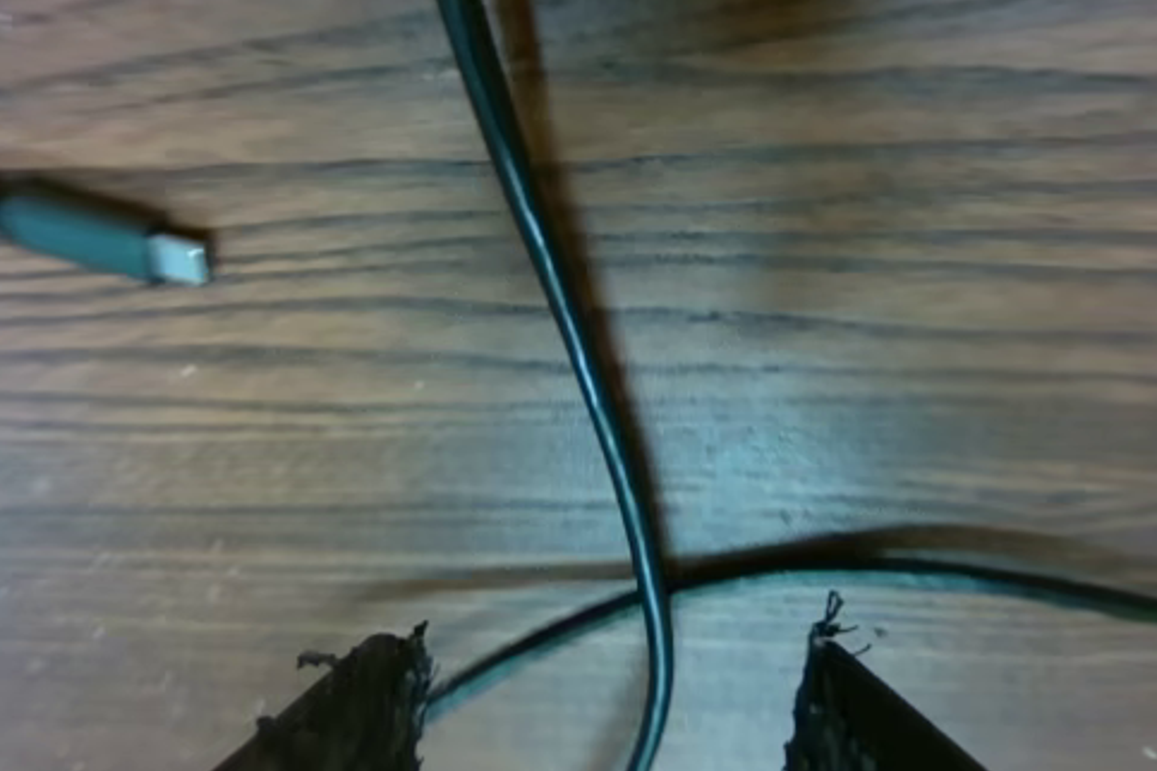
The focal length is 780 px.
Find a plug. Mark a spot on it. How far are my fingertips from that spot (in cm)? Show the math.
Where the fingertips would meet: at (616, 679), depth: about 9.5 cm
Plug: at (99, 231), depth: about 11.7 cm
Forward = object depth - fingertip depth = 11.7 - 9.5 = 2.2 cm
Right of the fingertips: about -7.8 cm
Down from the fingertips: about -6.0 cm
Distance = sqrt(forward^2 + right^2 + down^2) = sqrt(2.2^2 + (-7.8)^2 + (-6.0)^2) = 10.1 cm
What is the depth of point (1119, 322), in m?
0.11
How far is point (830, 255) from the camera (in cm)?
11.2
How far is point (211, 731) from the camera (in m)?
0.19
